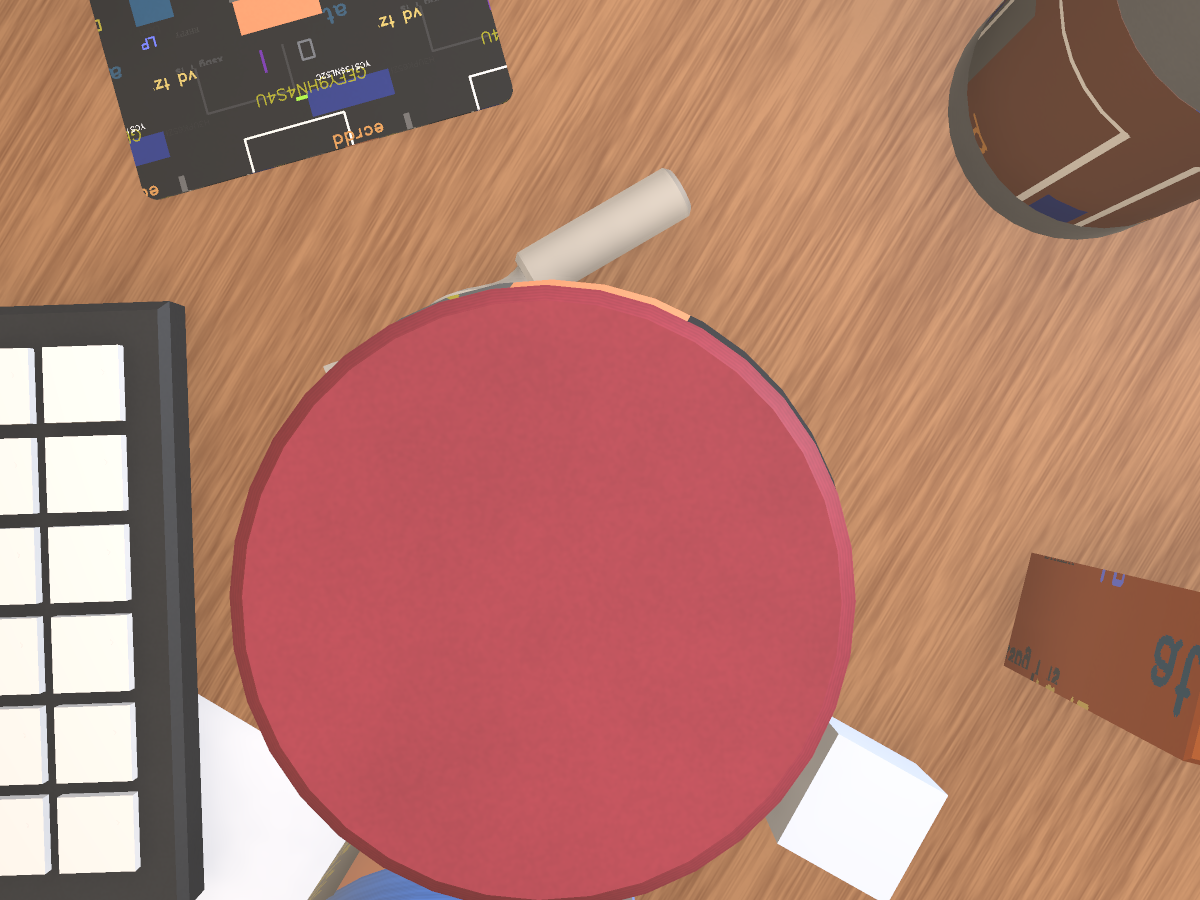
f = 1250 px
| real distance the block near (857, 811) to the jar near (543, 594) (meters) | 0.141 |
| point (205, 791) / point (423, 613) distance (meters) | 0.168 |
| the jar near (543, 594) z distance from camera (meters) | 0.139 |
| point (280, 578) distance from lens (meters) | 0.139 |
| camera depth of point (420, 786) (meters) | 0.139 |
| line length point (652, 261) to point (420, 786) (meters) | 0.165 |
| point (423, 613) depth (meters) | 0.139 |
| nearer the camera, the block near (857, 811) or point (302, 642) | point (302, 642) |
